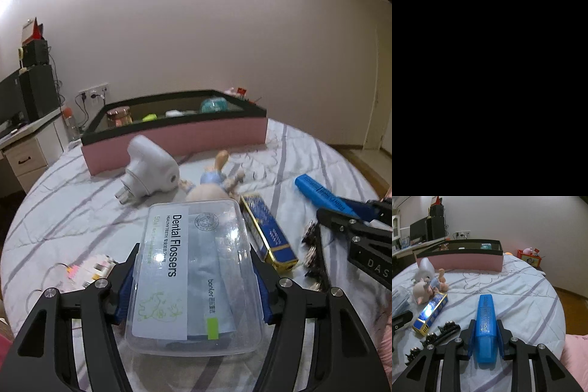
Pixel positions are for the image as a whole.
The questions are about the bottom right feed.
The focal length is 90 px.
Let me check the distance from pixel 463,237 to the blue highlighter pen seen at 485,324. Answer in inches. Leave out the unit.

57.8

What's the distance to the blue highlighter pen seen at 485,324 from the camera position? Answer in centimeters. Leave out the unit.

10.1

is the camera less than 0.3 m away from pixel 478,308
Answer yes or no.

Yes

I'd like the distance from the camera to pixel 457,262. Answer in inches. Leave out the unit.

9.2

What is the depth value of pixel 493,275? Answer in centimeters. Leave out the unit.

22.4

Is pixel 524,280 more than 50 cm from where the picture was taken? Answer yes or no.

No

